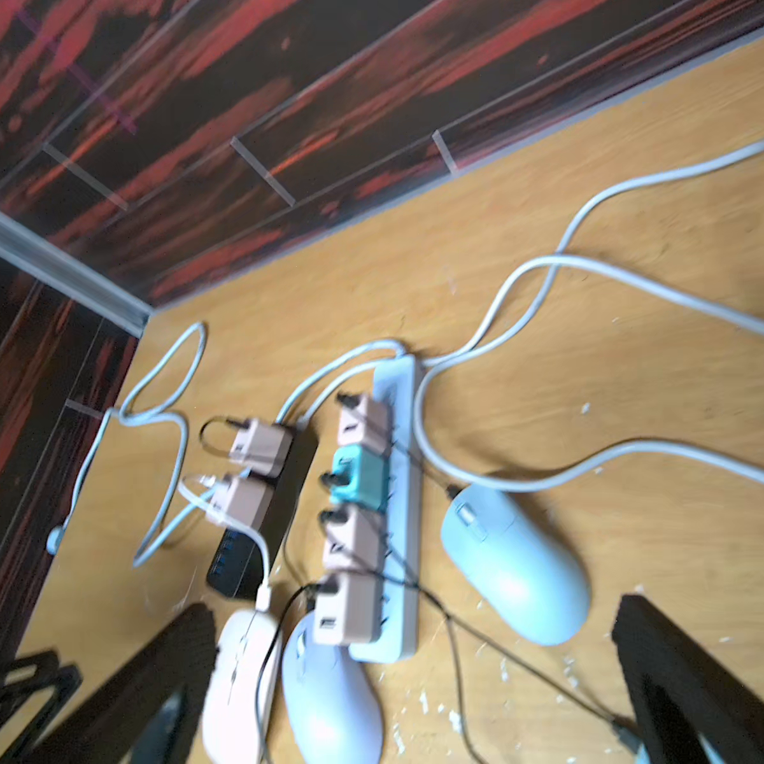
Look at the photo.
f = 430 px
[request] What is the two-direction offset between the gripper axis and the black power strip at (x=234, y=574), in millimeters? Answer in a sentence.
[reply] To center the black power strip at (x=234, y=574) on the tool axis, the gripper moves 166 millimeters left and 241 millimeters down.
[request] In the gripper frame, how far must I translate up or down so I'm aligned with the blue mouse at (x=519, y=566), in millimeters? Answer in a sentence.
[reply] The gripper's vertical error to the blue mouse at (x=519, y=566), expressed in its own frame, is 132 millimeters down.
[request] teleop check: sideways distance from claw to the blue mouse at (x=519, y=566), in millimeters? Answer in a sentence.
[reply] The horizontal offset in the image from the tool tip to the blue mouse at (x=519, y=566) is 66 millimeters right.
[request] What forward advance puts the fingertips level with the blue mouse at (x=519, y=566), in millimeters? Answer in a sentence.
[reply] Counting only the direction the gripper points, the blue mouse at (x=519, y=566) is ahead of the jaw tips by 131 millimeters.
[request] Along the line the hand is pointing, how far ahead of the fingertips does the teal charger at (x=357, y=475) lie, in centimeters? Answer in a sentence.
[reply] Measured along the approach axis, the fingertips are short of the teal charger at (x=357, y=475) by 19.4 centimeters.
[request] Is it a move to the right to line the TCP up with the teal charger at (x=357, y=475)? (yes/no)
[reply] No.
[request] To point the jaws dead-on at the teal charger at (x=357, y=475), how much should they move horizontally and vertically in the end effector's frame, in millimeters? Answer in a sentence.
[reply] The sideways and vertical offset from the gripper's axis to the teal charger at (x=357, y=475) is 42 millimeters left and 115 millimeters down.
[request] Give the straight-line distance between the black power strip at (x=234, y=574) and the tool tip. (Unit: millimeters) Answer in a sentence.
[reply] From the end effector fingertips to the black power strip at (x=234, y=574) it is 364 millimeters.
